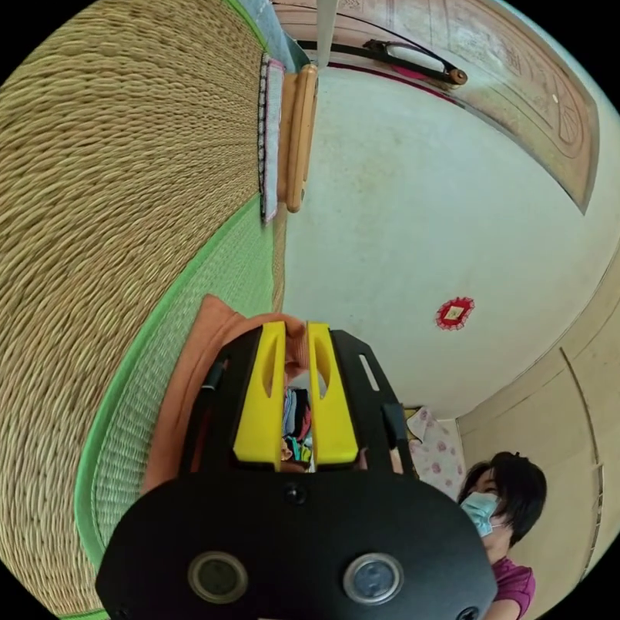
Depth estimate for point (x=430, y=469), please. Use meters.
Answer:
2.28 meters
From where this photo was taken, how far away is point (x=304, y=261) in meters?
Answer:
1.49 meters
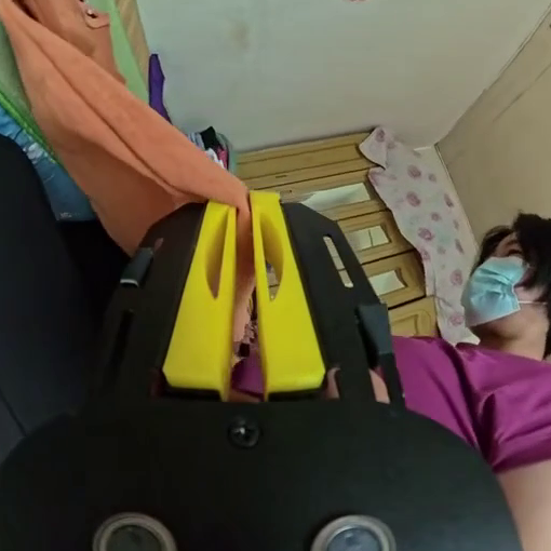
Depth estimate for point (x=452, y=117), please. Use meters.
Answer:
3.43 meters
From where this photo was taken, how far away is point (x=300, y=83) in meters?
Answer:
2.41 meters
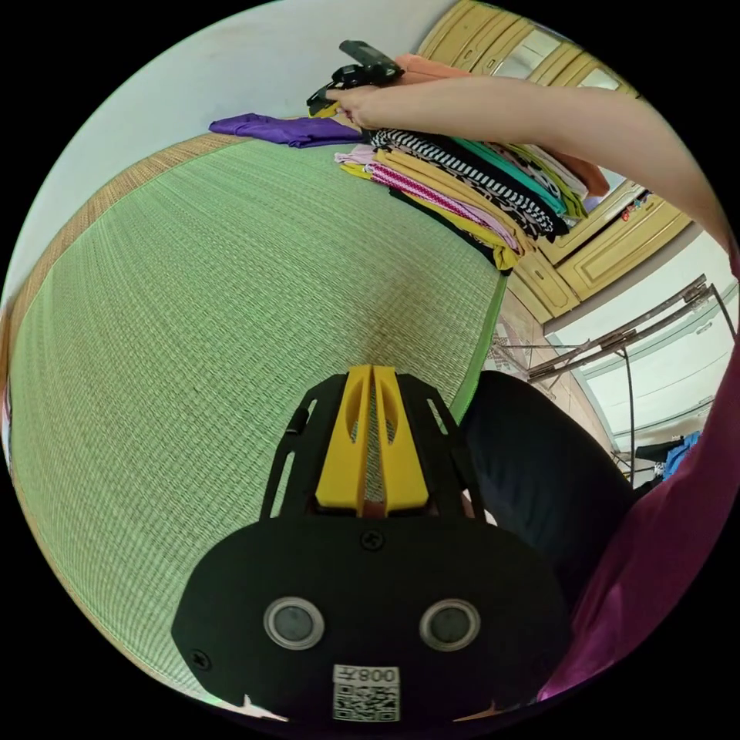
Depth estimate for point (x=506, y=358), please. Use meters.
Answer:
1.73 meters
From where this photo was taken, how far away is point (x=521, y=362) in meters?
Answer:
1.78 meters
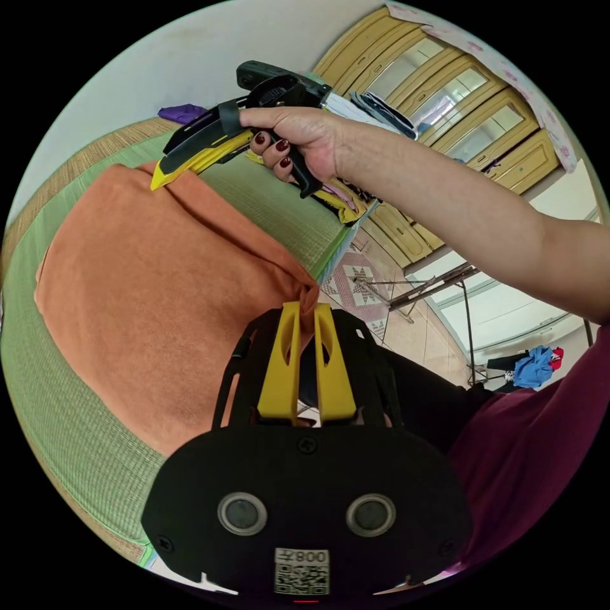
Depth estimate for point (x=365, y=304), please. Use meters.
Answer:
1.93 meters
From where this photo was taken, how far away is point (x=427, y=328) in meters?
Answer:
2.49 meters
